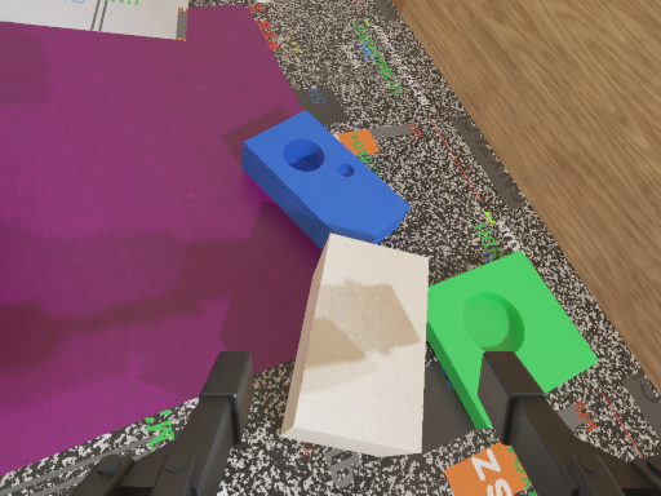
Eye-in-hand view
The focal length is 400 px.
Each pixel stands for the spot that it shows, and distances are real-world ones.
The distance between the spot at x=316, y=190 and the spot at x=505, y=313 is 13.3 cm.
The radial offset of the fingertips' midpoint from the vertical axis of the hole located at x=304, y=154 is 13.7 cm.
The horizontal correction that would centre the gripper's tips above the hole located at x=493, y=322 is 10.5 cm.
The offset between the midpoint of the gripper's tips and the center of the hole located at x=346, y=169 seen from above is 12.9 cm.
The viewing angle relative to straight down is 31°.
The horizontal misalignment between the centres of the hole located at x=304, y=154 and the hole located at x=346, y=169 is 2.7 cm.
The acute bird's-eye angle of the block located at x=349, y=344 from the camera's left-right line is 81°.
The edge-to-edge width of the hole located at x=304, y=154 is 2.5 cm.
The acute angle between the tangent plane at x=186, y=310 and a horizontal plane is 0°.
